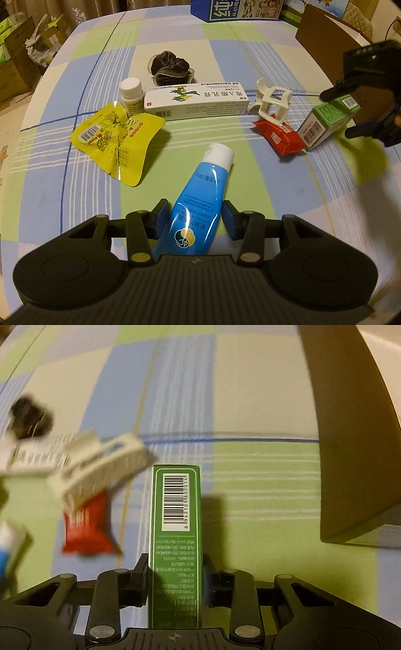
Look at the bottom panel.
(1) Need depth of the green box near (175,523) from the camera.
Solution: 4.9 in
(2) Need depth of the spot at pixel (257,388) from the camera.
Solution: 9.7 in
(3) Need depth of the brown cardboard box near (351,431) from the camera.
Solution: 5.3 in
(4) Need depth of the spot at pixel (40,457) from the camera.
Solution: 8.4 in
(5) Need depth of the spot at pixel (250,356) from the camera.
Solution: 10.5 in
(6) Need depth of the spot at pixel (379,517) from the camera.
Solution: 3.9 in
